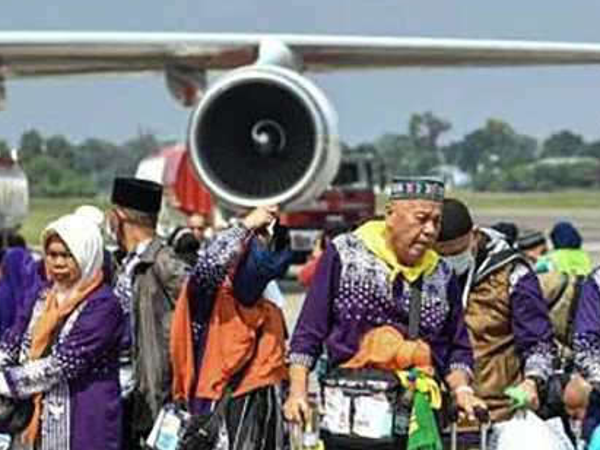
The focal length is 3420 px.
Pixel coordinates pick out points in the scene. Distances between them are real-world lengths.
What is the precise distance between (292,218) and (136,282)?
1721 inches

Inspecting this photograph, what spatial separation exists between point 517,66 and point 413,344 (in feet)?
86.0

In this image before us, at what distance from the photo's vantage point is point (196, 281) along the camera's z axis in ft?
40.4

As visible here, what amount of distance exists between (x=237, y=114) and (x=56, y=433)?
60.2ft

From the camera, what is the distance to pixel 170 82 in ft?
116

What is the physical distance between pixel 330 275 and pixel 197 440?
3.09 feet

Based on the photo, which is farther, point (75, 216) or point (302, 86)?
point (302, 86)

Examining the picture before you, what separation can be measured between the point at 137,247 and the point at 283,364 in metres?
1.20

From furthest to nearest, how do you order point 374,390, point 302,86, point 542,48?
1. point 542,48
2. point 302,86
3. point 374,390

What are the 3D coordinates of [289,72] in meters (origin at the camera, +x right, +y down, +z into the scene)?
(-0.09, -1.35, 30.29)

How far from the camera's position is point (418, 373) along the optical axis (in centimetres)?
1141

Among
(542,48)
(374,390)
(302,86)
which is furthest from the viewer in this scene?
(542,48)

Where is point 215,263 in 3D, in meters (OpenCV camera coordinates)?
(-0.30, 0.14, 12.16)

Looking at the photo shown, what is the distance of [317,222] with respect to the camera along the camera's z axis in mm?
57356

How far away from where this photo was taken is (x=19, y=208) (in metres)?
49.0

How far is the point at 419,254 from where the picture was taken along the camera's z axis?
11.5m

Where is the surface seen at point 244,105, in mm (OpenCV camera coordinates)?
(-486, -1043, 29965)

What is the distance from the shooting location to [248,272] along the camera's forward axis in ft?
39.7

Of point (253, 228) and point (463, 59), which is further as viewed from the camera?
point (463, 59)

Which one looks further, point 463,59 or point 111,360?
point 463,59

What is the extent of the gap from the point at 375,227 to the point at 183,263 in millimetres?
1486

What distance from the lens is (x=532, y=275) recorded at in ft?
42.3

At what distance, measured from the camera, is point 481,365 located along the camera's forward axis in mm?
13106
